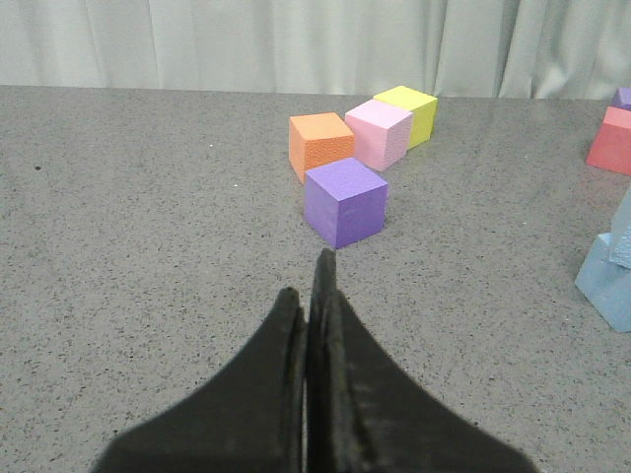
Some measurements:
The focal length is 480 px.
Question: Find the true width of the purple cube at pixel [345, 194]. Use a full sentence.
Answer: The real width of the purple cube at pixel [345, 194] is roughly 8.9 cm.

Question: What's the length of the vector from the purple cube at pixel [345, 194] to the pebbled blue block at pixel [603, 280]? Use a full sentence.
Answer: Going straight from the purple cube at pixel [345, 194] to the pebbled blue block at pixel [603, 280] covers 23.0 cm.

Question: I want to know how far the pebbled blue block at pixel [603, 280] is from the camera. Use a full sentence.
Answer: The scene depth at the pebbled blue block at pixel [603, 280] is 41.1 cm.

